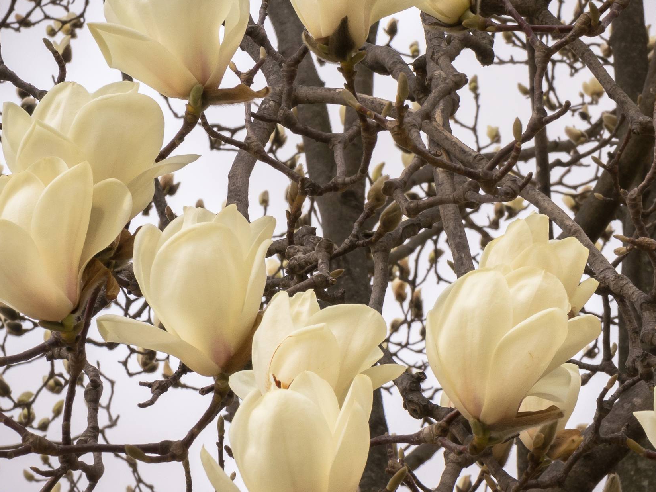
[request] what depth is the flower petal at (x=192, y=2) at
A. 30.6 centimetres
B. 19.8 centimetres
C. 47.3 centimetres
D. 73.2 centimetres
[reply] D.
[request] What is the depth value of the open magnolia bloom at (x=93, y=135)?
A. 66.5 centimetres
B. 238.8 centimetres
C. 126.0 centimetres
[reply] A.
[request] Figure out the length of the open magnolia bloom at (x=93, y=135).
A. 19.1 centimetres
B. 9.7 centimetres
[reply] B.
